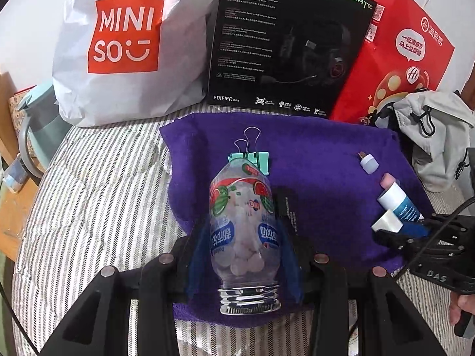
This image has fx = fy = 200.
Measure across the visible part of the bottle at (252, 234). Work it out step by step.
Real size ≈ 3.3 cm
Endpoints: (210, 240), (277, 232)
Apparent size = sqrt((277 - 210)^2 + (240 - 232)^2) = 67 px
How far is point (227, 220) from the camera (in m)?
0.09
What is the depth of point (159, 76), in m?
0.20
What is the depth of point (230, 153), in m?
0.23
